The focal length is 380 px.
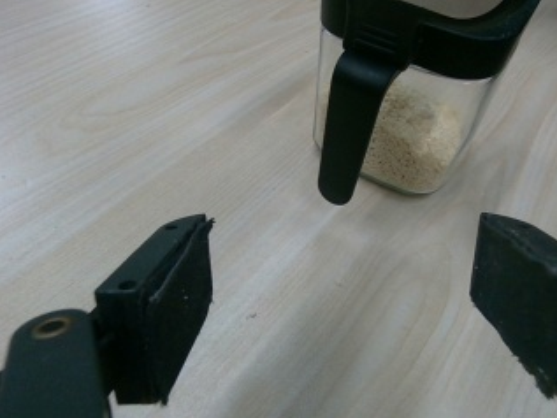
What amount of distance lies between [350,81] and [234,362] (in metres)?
0.104

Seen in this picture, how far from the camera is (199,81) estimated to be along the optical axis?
0.783 ft

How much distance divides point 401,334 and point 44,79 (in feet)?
0.802

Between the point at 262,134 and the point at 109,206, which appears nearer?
the point at 109,206

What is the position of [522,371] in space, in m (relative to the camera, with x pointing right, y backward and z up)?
(0.089, -0.130, -0.059)

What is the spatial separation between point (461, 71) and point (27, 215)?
0.186 m

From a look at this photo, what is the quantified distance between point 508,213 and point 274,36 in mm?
197

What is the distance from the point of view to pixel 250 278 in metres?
0.156

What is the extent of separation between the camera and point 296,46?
0.266 meters

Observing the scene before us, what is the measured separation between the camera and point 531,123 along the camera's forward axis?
0.702 ft

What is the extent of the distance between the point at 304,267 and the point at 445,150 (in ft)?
0.255

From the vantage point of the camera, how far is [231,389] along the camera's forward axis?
0.130m

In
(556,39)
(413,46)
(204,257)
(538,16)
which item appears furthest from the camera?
(538,16)

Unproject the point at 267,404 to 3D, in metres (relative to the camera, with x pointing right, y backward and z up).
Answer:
(-0.003, -0.127, -0.065)

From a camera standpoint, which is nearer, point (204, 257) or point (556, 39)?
point (204, 257)

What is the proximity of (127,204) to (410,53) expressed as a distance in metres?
0.135

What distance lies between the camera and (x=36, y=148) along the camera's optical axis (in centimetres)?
20.3

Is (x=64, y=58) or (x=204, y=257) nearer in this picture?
(x=204, y=257)

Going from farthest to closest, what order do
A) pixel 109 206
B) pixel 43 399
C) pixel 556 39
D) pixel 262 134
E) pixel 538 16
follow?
pixel 538 16 → pixel 556 39 → pixel 262 134 → pixel 109 206 → pixel 43 399

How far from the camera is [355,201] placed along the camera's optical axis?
180 mm

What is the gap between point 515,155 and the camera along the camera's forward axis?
0.648 ft

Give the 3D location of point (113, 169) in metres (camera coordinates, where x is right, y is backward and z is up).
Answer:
(-0.080, -0.194, 0.019)

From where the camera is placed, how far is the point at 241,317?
5.75 inches
